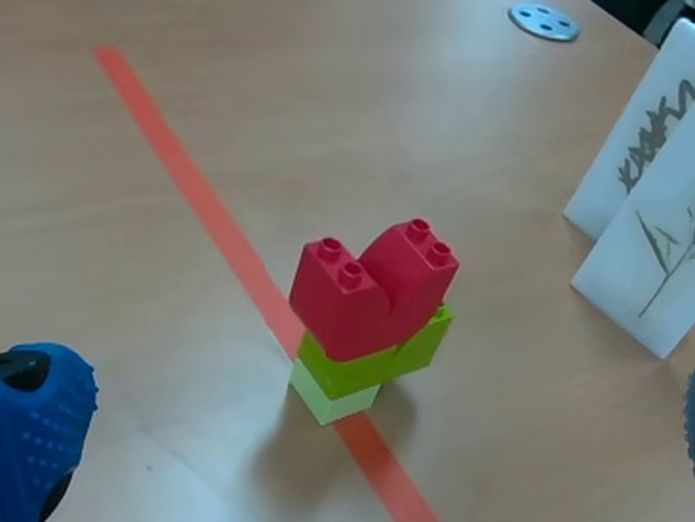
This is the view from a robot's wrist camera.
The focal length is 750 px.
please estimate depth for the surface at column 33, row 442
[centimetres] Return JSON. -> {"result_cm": 9.5}
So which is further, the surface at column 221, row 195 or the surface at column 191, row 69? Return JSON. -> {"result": "surface at column 191, row 69"}
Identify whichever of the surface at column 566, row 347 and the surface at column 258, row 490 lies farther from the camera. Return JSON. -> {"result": "surface at column 566, row 347"}
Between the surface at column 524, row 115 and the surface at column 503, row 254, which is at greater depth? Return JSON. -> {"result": "surface at column 524, row 115"}
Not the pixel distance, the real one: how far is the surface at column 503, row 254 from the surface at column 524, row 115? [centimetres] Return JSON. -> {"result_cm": 20.1}
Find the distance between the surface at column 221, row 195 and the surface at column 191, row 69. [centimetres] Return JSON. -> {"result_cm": 15.1}
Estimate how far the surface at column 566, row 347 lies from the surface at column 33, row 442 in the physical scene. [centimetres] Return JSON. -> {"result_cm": 39.6}
